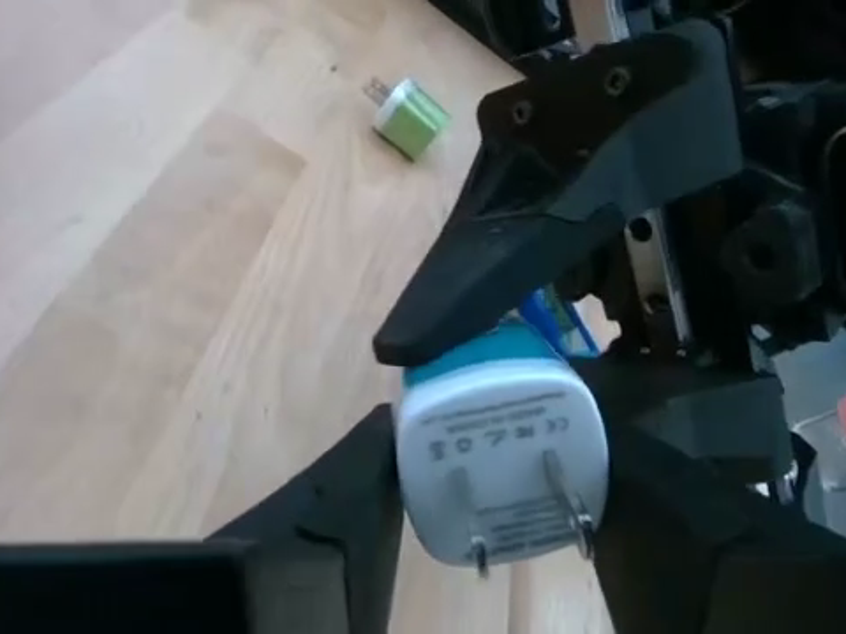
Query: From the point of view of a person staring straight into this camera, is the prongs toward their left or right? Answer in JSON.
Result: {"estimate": "left"}
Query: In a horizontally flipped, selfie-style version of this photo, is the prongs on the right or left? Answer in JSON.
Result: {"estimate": "left"}
